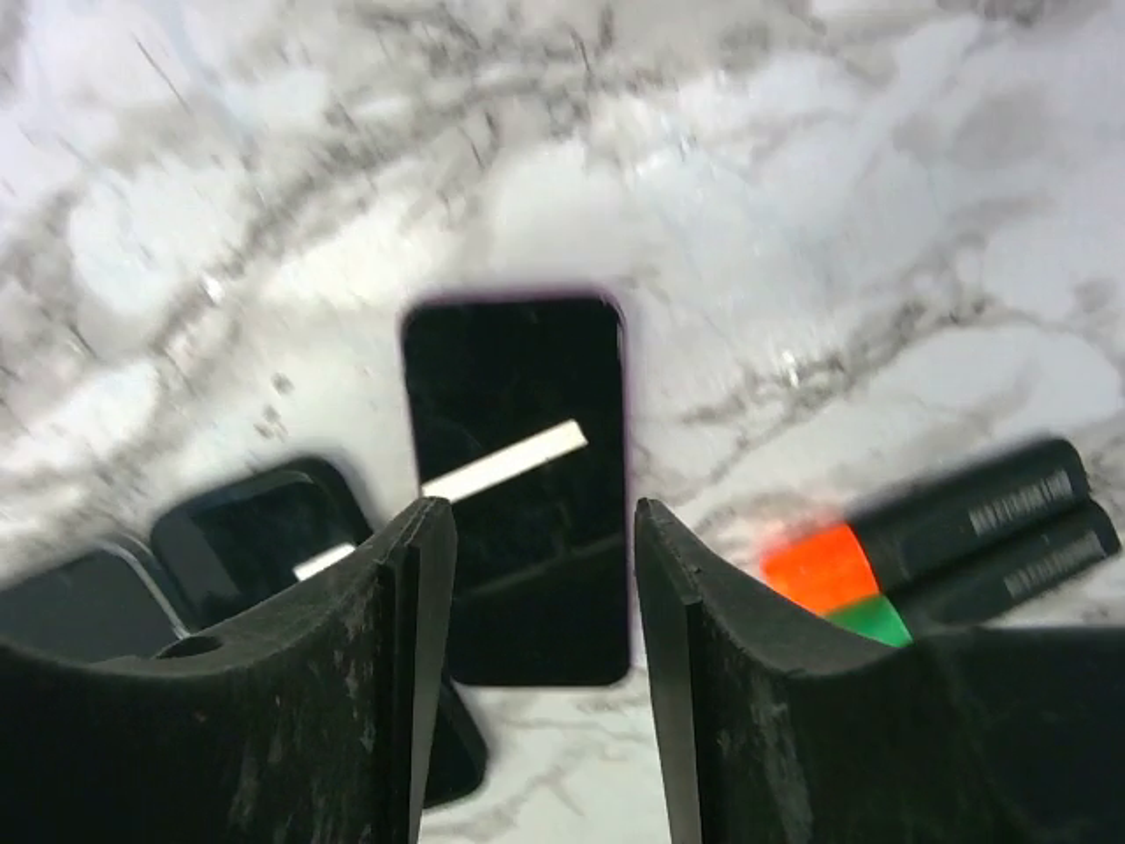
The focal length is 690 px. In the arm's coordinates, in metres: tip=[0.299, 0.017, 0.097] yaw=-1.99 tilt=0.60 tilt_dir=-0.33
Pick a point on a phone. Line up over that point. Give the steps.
Phone: pixel (514, 378)
Going straight down, the gripper lands at: (565, 420)
Error right in the image ~ -0.016 m
Error up in the image ~ 0.014 m
Image right, in the arm's axes = (cos(yaw), sin(yaw)) = (cos(-1.99), sin(-1.99)) = (-0.407, -0.913)
Image up, in the arm's axes = (-sin(yaw), cos(yaw)) = (0.913, -0.407)
Move = error right * image right + error up * image up = -0.016 * (-0.407, -0.913) + 0.014 * (0.913, -0.407) = (0.019, 0.009) m
Goal = tip + move = (0.299, 0.017) + (0.019, 0.009) = (0.318, 0.026) m
Distance to move = sqrt(0.019**2 + 0.009**2) = 0.021 m
Lined up to begin with (within 0.02 m)? 0.021 >= 0.02, so no
